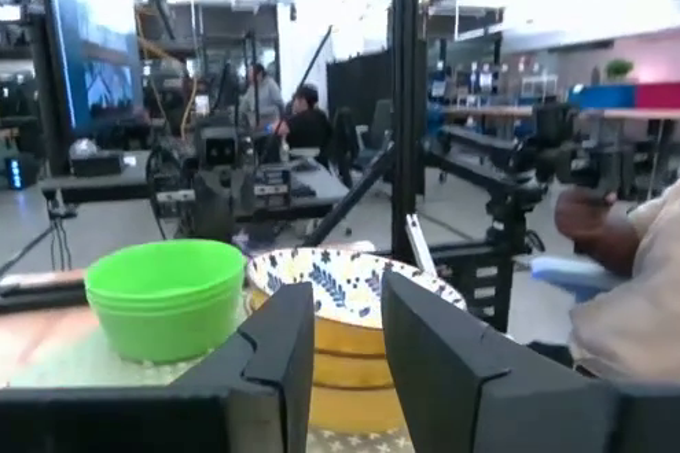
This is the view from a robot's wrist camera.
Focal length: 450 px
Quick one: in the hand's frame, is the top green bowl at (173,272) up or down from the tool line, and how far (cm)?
13.4 centimeters down
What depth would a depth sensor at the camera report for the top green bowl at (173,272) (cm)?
40.1 centimeters
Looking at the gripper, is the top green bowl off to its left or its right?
Left
